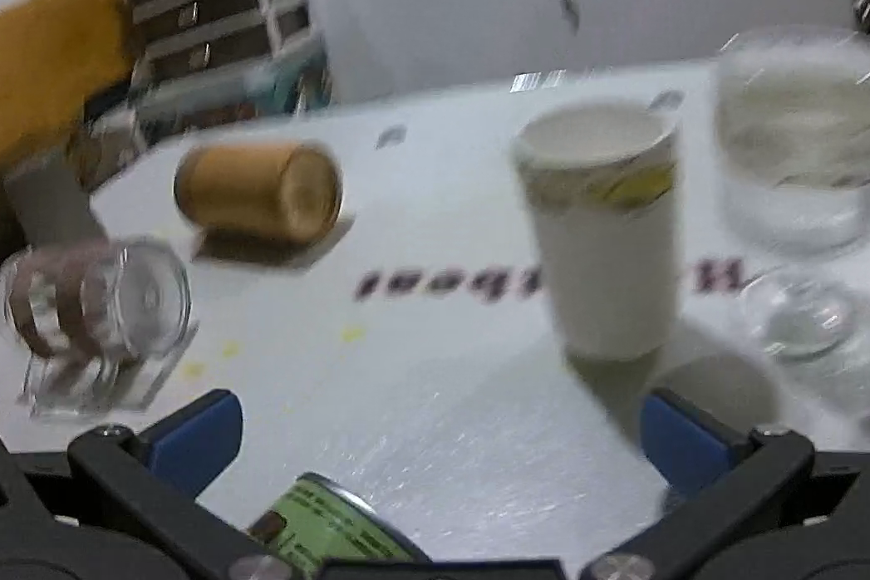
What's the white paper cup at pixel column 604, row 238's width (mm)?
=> 56 mm
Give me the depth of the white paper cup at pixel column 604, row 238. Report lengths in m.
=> 0.219 m
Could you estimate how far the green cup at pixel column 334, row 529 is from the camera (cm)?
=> 13.5 cm
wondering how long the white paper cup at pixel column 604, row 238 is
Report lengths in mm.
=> 112 mm
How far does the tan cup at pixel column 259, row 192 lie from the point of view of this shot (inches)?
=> 15.9 in
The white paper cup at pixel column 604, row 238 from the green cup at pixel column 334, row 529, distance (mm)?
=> 138 mm
